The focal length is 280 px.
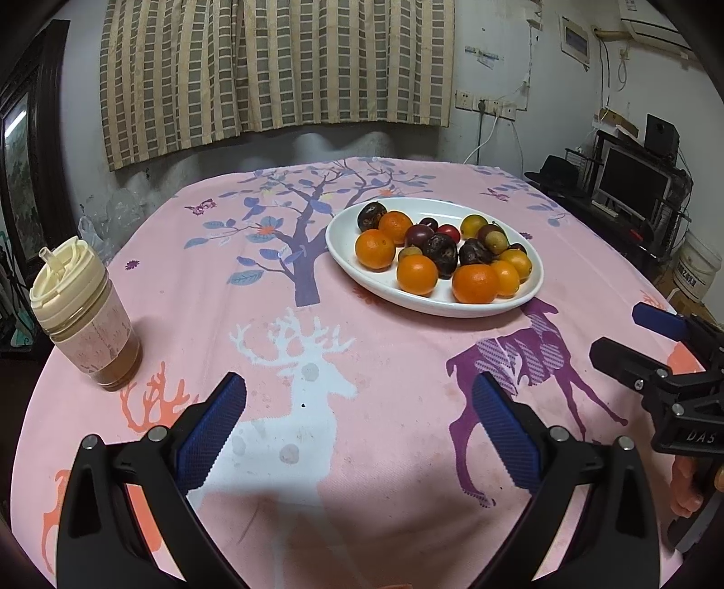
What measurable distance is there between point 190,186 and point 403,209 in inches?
20.61

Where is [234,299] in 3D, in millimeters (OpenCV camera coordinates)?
(-125, 1, 263)

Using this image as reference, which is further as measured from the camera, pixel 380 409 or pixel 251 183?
pixel 251 183

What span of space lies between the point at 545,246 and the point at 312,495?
1.427ft

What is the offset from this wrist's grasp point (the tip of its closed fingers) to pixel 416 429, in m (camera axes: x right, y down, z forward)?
(0.039, 0.052, 0.038)

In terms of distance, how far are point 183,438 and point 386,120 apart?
1.06 metres

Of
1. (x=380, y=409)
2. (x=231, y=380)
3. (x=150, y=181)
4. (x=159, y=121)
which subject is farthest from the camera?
(x=150, y=181)

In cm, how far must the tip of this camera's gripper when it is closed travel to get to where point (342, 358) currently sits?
8.4

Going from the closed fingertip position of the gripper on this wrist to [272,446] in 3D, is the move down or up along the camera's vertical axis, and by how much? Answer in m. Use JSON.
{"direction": "down", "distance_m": 0.061}

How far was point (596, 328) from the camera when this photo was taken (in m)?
0.23

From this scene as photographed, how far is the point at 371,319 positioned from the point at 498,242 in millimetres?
172

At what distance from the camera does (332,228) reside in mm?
314

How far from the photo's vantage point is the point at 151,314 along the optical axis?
24.1 centimetres

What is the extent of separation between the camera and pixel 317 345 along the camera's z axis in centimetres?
22.3

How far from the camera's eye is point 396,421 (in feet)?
0.57

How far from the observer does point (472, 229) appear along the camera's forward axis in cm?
33.5

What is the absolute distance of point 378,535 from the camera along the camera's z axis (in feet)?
0.37

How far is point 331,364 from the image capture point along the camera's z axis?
20.8 cm

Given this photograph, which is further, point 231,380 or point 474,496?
point 474,496

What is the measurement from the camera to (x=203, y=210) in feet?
1.43

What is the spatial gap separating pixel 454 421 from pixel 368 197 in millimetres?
392

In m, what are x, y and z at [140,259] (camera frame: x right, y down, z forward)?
(-0.321, -0.058, 0.318)

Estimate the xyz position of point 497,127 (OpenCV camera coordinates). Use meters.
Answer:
(0.648, -0.796, 0.999)

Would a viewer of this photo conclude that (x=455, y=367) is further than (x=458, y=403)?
Yes

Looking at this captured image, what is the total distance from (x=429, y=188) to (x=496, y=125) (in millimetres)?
894

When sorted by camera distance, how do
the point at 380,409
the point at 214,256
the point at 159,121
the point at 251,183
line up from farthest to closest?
1. the point at 159,121
2. the point at 251,183
3. the point at 214,256
4. the point at 380,409

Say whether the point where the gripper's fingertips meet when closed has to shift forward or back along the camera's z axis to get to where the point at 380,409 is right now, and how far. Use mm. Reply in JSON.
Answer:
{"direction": "forward", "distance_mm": 50}
